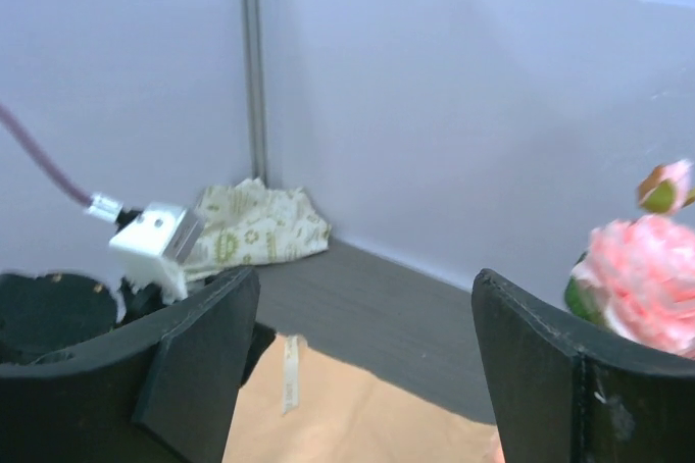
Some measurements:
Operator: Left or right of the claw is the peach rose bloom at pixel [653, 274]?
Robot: right
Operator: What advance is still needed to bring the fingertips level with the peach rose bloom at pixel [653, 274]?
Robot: 4cm
